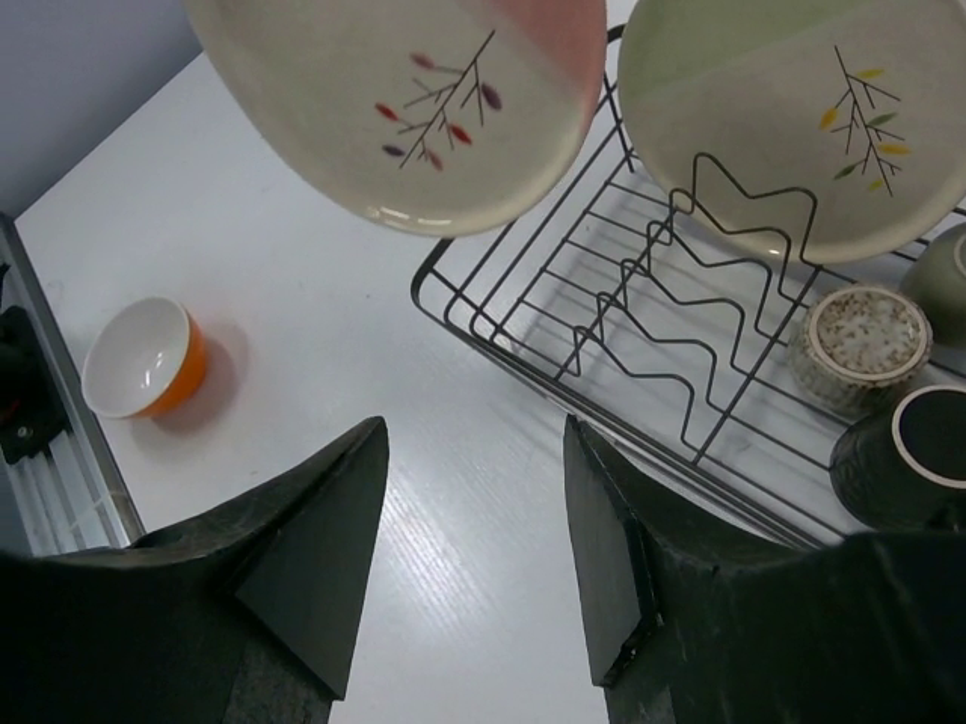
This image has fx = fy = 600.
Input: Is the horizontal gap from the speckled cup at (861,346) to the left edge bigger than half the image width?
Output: yes
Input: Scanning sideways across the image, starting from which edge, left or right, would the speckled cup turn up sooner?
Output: right
